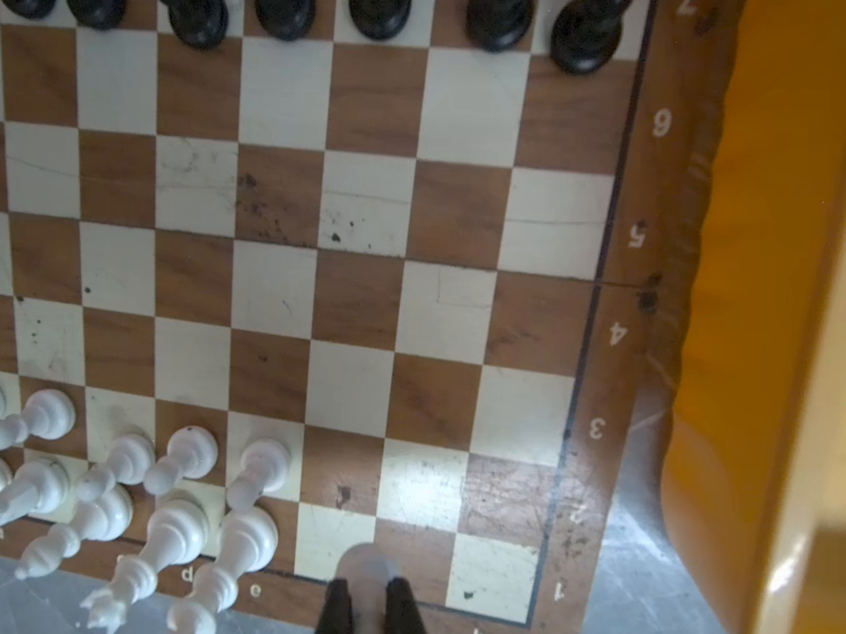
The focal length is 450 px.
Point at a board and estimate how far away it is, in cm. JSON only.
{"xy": [300, 237], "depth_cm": 12.9}
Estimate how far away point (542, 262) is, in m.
0.12
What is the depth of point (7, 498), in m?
0.14
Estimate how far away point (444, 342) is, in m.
0.13
